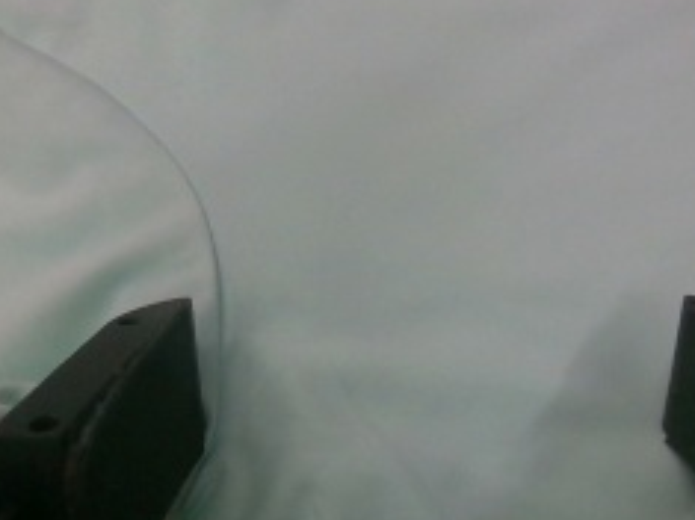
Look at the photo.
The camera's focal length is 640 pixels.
Input: which of pixel <433, 125> and pixel <690, 483> does the camera see from farther away
A. pixel <433, 125>
B. pixel <690, 483>
Output: A.
Input: I'd like to know which is nearer the camera: pixel <170, 249> or pixel <433, 51>.
A. pixel <433, 51>
B. pixel <170, 249>
Output: B.
Input: How far does pixel <69, 51> lie from the point of view of this shot?
A. 297mm
B. 38mm
C. 75mm
D. 149mm
Output: D.
Input: I'd like the distance from the camera to pixel <39, 421>.
A. 65mm
B. 42mm
C. 27mm
Output: A.
Input: Please report the distance between the lens and pixel <326, 166>.
A. 130mm
B. 338mm
C. 209mm
Output: A.
Input: How far does pixel <69, 51> sit from pixel <690, 483>?
A. 151mm
B. 97mm
C. 234mm
Output: A.
